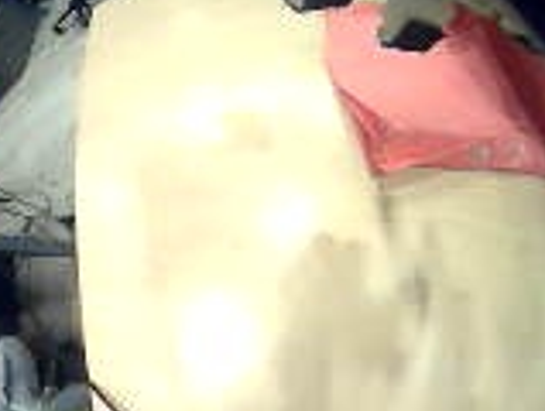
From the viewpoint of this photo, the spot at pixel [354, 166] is 24.3 cm away.
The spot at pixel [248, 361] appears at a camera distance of 20.1 cm.
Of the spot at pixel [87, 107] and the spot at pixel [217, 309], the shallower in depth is the spot at pixel [217, 309].
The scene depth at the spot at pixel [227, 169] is 25.5 cm.
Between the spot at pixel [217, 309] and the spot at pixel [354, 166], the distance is 17.7 cm.
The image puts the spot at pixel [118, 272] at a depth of 24.0 cm.
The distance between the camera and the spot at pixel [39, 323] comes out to 101.5 cm.
